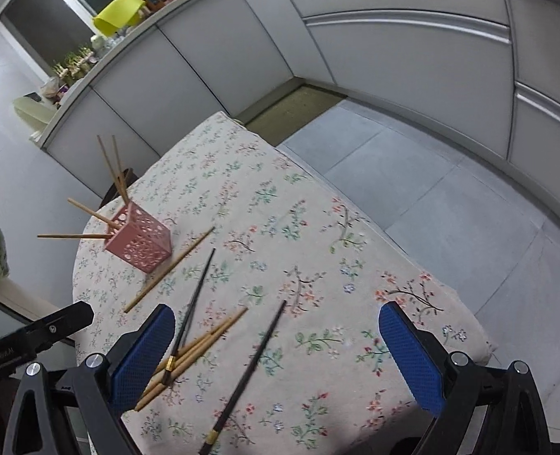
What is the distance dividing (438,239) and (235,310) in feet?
1.514

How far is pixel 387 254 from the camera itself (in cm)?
21.3

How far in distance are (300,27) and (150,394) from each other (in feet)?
3.588

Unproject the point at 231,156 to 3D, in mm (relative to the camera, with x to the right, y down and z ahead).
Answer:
(-92, -136, 464)

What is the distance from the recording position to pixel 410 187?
1.942ft

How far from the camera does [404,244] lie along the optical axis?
526 millimetres

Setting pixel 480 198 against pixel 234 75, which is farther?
pixel 234 75

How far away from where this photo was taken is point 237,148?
1.534 ft

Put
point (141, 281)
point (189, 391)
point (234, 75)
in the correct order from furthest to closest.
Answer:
point (234, 75) → point (141, 281) → point (189, 391)

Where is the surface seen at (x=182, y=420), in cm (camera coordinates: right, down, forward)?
(-10.9, 21.6, 20.9)

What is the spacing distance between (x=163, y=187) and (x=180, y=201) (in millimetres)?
121

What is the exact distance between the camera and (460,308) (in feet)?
0.513

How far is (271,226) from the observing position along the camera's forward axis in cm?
30.6

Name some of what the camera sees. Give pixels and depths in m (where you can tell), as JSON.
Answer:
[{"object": "pink perforated holder", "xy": [138, 246], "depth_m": 0.356}, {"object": "yellow bowl", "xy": [119, 16]}, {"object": "table", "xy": [282, 219], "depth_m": 0.303}, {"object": "black chopstick", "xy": [191, 310], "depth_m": 0.297}, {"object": "grey tiled floor", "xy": [426, 194], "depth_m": 0.557}]

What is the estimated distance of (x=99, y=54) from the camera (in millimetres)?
1014

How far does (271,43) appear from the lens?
3.266 feet

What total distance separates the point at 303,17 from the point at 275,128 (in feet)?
1.701

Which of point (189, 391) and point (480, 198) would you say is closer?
point (189, 391)
